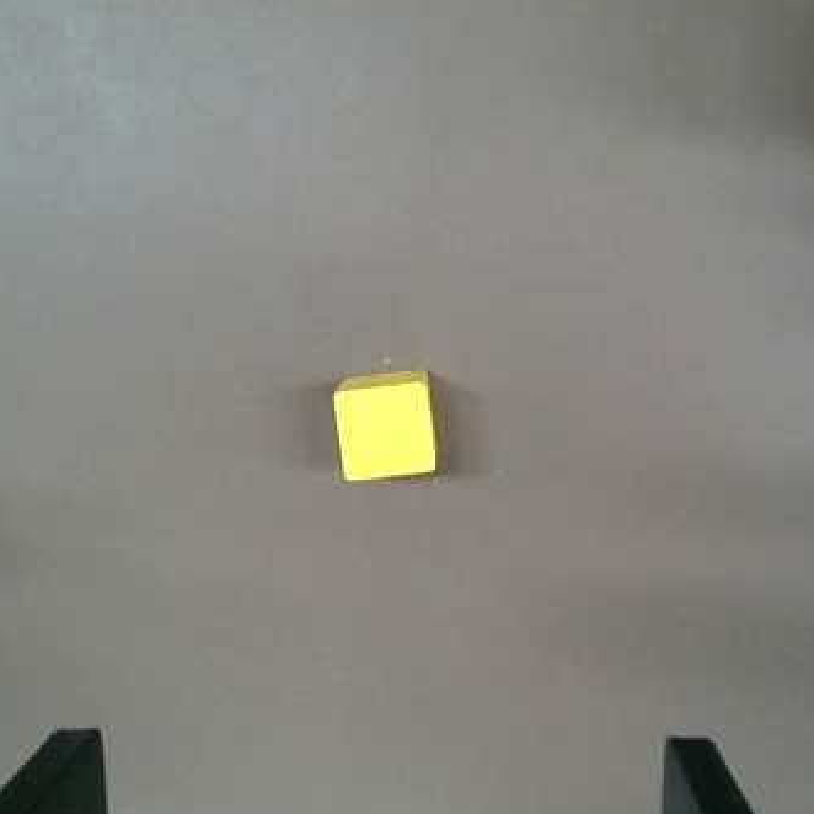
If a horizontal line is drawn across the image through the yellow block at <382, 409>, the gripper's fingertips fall below it.
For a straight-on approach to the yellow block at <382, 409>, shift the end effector 2.5 centimeters to the left and 2.3 centimeters up.
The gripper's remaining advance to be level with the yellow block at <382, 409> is 34.6 centimeters.
